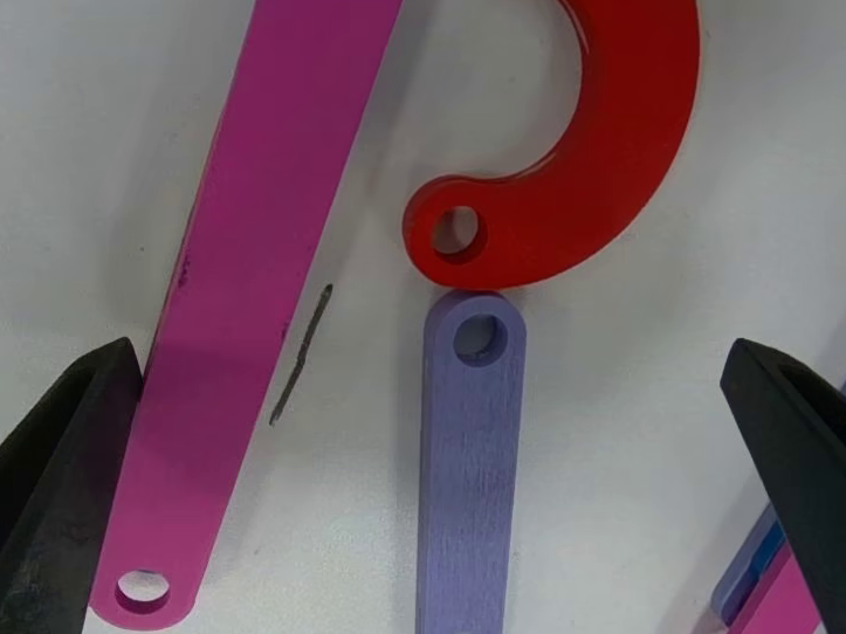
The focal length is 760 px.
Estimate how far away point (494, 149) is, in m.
0.131
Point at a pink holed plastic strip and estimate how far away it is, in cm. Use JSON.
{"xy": [322, 20], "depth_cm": 10.9}
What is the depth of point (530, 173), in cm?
12.9
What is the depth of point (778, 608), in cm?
17.2
